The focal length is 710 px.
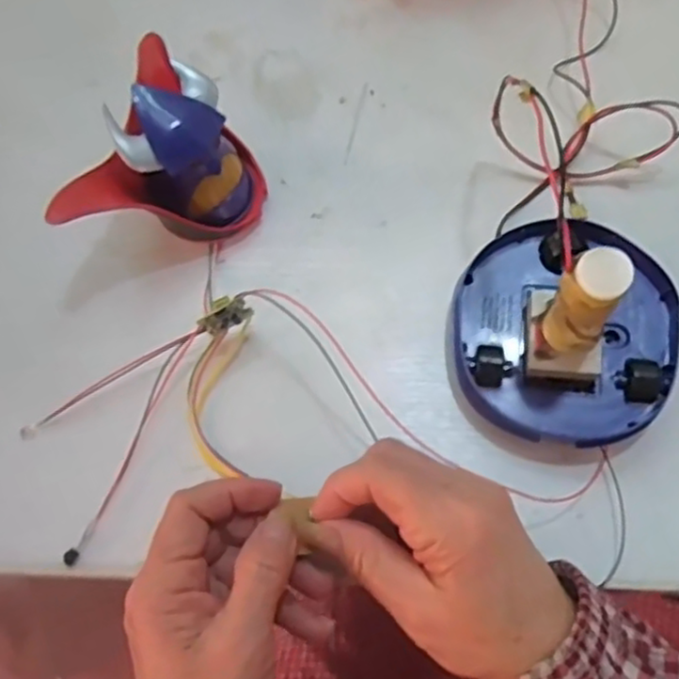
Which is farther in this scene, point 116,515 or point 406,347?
point 406,347

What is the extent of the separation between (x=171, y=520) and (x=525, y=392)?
172 mm

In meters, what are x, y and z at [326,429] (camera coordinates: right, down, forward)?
(-0.006, 0.045, 0.355)

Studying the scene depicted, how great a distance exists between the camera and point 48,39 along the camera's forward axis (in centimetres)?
44.5

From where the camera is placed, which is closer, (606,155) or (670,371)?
(670,371)

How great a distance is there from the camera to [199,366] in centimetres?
36.1

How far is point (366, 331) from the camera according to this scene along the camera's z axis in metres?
0.376

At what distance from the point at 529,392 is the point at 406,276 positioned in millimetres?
93

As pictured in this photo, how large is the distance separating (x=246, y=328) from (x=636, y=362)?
192mm

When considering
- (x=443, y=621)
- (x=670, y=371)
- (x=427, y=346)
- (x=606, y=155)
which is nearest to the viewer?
(x=443, y=621)

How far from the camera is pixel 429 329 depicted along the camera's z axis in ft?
1.230

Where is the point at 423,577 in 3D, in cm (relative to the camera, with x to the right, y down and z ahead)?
(3.3, 9.3, 28.0)

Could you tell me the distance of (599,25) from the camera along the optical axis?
441 millimetres

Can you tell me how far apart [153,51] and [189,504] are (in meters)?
0.212

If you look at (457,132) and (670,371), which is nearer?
(670,371)

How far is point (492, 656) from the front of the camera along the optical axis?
26.7 centimetres

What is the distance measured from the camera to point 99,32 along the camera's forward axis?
0.442 m

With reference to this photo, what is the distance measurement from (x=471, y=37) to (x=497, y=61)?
0.95 inches

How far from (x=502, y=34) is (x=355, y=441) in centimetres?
27.5

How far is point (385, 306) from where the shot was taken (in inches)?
15.06

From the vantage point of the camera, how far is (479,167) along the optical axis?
41.2 centimetres

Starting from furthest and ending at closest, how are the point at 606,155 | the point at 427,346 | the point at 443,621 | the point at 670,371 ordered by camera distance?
1. the point at 606,155
2. the point at 427,346
3. the point at 670,371
4. the point at 443,621

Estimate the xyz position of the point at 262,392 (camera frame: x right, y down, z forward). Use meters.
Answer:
(-0.039, 0.027, 0.363)
